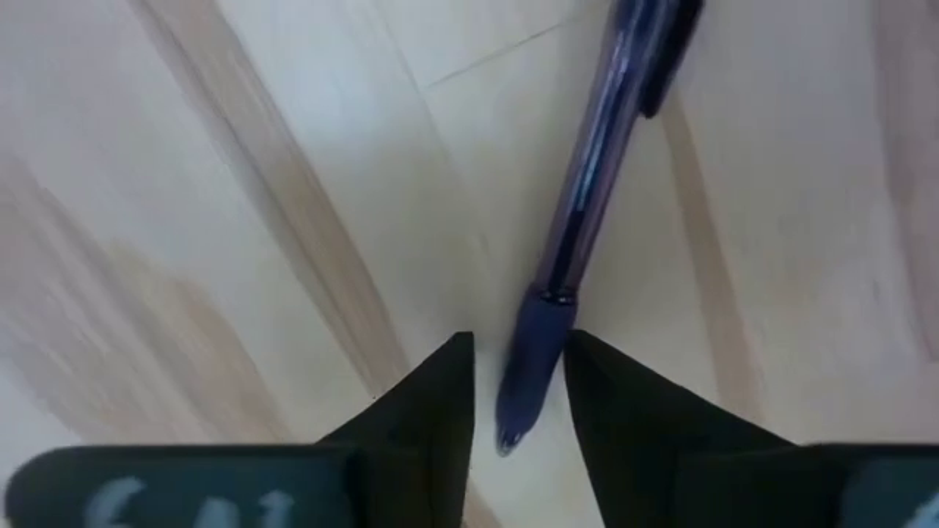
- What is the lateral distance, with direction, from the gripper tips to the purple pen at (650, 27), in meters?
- 0.019 m to the right.
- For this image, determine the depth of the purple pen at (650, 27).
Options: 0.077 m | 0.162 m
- 0.077 m
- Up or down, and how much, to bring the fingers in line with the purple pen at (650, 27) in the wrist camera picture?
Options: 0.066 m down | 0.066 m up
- 0.066 m up
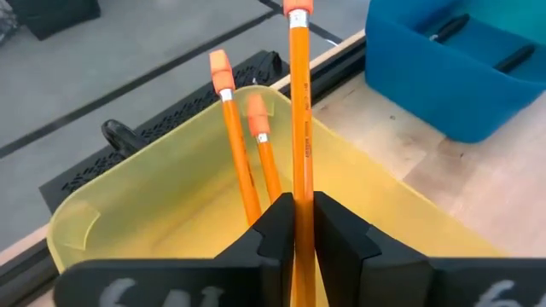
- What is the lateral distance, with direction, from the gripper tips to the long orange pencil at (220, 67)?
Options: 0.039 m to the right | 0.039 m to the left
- 0.039 m to the left
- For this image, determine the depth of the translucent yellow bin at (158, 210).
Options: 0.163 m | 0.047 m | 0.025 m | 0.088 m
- 0.163 m
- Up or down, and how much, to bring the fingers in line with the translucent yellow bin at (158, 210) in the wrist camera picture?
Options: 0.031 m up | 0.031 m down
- 0.031 m down
